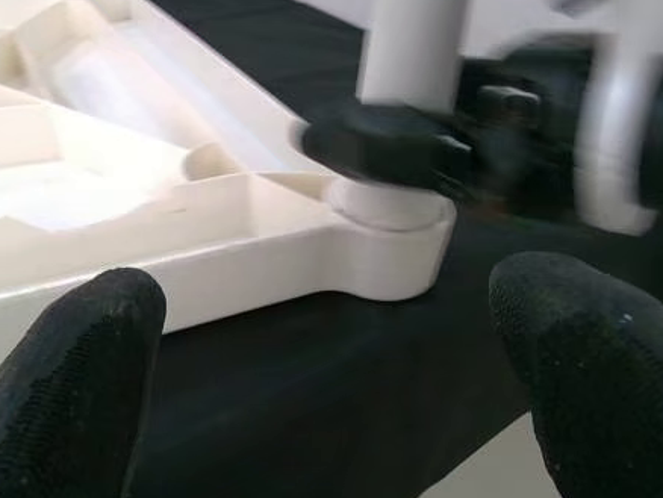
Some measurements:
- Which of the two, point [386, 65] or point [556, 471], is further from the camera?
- point [386, 65]
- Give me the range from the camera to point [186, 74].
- approx. 45.4 centimetres
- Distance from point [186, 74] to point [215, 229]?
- approx. 22.9 centimetres
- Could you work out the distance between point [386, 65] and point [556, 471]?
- approx. 16.4 centimetres
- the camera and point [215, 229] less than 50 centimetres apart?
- yes
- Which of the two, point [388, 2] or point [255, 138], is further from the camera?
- point [255, 138]
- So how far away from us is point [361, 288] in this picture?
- approx. 26.5 centimetres
